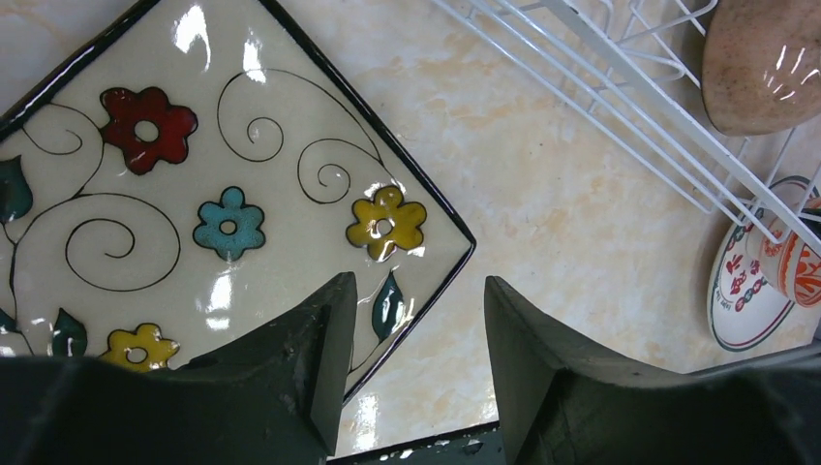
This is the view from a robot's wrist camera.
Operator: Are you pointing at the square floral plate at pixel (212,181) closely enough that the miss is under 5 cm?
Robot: no
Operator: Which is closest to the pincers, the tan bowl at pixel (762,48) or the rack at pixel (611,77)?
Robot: the rack
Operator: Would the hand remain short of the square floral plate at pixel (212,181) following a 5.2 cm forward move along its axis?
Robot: yes
